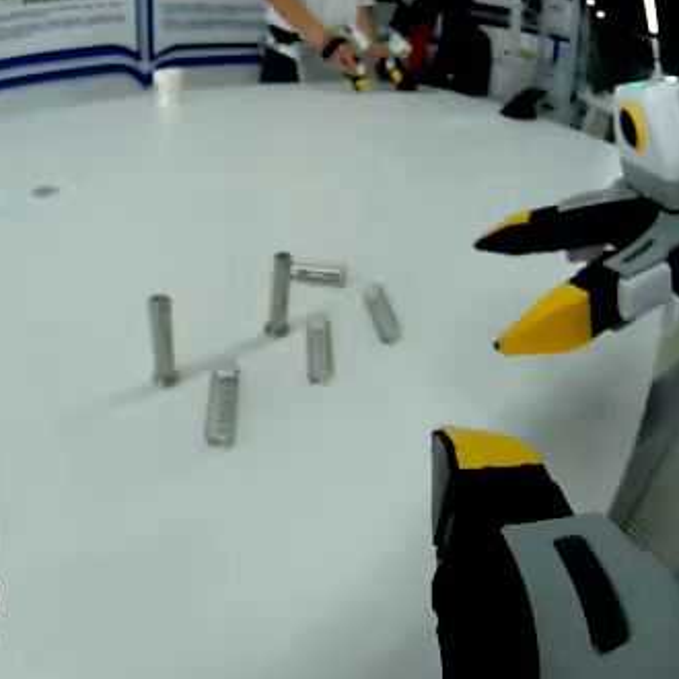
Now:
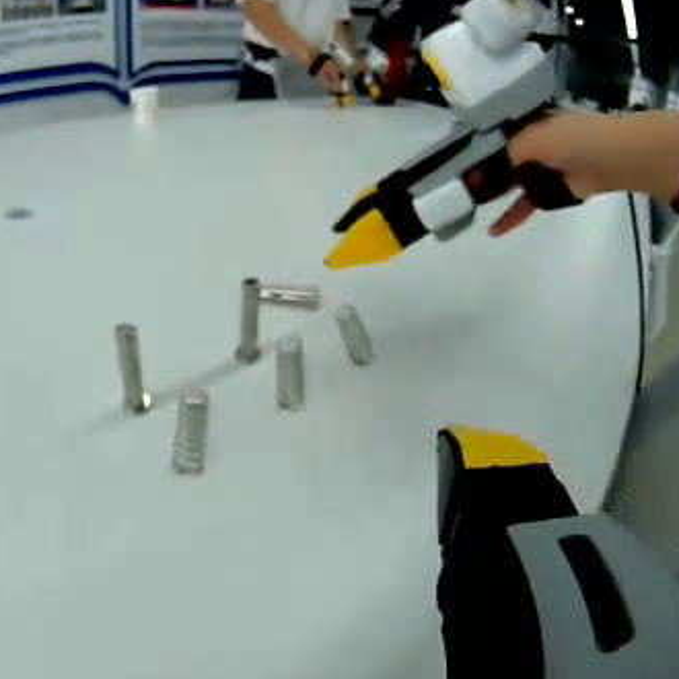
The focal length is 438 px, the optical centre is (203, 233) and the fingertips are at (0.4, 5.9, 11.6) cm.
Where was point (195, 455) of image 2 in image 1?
[225, 428]
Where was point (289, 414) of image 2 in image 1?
[318, 388]
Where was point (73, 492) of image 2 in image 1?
[101, 465]
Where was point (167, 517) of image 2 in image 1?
[195, 489]
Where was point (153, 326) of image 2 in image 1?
[184, 296]
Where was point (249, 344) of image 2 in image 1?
[279, 319]
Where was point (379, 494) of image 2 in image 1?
[401, 467]
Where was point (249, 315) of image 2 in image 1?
[280, 290]
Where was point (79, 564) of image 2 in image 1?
[106, 538]
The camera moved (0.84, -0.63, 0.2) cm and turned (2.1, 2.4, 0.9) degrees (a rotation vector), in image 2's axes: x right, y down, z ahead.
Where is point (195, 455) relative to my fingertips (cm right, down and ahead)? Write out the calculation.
Same point in image 1: (225, 428)
Lens distortion: too large to triangulate
Depth by eye ≈ 21.0 cm
Right of the camera ≈ -0.4 cm
Down from the camera ≈ 11.7 cm
Offset = (right, down, depth) - fingertips = (-0.4, 11.7, 21.0) - (0.4, 5.9, 11.6) = (-0.8, 5.8, 9.4) cm
If I closed now, would that point be between the fingertips? no
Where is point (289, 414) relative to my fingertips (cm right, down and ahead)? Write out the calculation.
Same point in image 1: (318, 388)
Lens distortion: too large to triangulate
Depth by eye ≈ 23.6 cm
Right of the camera ≈ 5.0 cm
Down from the camera ≈ 10.6 cm
Offset = (right, down, depth) - fingertips = (5.0, 10.6, 23.6) - (0.4, 5.9, 11.6) = (4.6, 4.7, 12.0) cm
If I closed now, would that point be between the fingertips? no
